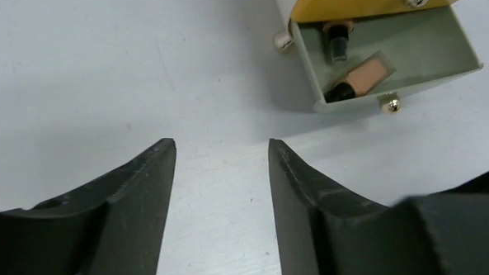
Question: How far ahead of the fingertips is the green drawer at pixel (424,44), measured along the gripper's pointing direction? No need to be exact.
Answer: 9 inches

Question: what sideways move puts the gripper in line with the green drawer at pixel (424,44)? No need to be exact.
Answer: right 9 inches

